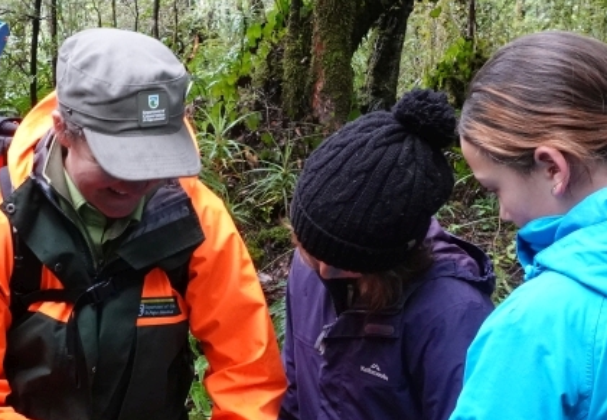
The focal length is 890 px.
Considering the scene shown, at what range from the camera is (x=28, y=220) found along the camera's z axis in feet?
6.70

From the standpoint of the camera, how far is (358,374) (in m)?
2.23

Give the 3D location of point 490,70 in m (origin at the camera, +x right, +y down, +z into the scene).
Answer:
(0.38, -0.28, 1.88)

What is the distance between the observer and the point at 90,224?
217cm

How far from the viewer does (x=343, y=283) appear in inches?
89.8

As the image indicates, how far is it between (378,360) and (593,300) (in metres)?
0.76

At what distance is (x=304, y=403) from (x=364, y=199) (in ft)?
2.14

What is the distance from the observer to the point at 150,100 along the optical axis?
210 centimetres

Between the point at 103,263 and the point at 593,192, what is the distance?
1100 mm

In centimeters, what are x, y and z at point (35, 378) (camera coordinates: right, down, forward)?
(-65, 41, 210)

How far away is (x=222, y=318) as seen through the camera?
7.54 feet

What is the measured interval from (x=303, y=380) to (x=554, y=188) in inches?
37.7

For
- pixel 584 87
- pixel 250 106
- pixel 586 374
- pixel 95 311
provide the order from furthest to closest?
pixel 250 106 > pixel 95 311 > pixel 584 87 > pixel 586 374

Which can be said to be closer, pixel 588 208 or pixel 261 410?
pixel 588 208

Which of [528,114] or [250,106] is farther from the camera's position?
[250,106]

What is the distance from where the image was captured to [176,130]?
216 centimetres

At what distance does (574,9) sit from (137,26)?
4.98 meters

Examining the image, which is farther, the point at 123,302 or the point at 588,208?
the point at 123,302

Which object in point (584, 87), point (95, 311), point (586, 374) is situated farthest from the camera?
point (95, 311)

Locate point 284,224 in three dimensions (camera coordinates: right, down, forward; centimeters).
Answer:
(-13, 9, 589)

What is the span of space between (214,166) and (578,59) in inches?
174

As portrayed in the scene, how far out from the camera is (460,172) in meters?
6.52

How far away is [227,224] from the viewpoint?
2.30 meters
